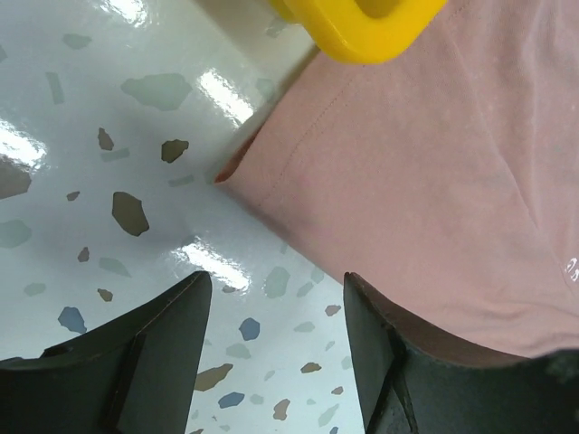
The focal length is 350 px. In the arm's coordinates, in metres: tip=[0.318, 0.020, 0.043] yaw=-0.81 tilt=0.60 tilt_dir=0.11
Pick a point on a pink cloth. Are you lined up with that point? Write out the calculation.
Pink cloth: at (419, 172)
Going straight down, the gripper lands at: (251, 243)
Error right in the image: about 0.103 m
Error up in the image: about 0.028 m
Image right, in the arm's axes = (cos(yaw), sin(yaw)) = (cos(-0.81), sin(-0.81)) = (0.689, -0.724)
Image up, in the arm's axes = (-sin(yaw), cos(yaw)) = (0.724, 0.689)
Move = error right * image right + error up * image up = 0.103 * (0.689, -0.724) + 0.028 * (0.724, 0.689) = (0.091, -0.055) m
Goal = tip + move = (0.318, 0.020) + (0.091, -0.055) = (0.409, -0.035) m
Length of the move = sqrt(0.091^2 + (-0.055)^2) = 0.106 m
Lined up (within 0.02 m)? 0.106 >= 0.02, so no
